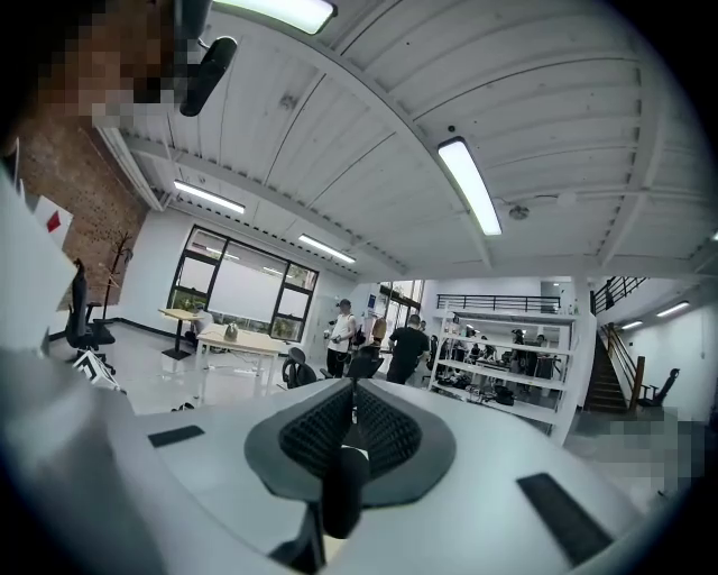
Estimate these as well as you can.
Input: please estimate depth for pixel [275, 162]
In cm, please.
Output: 165.7cm
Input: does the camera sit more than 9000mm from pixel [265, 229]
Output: No
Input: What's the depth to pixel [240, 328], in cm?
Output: 388.2cm
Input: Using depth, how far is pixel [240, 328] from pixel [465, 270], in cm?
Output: 536.7cm
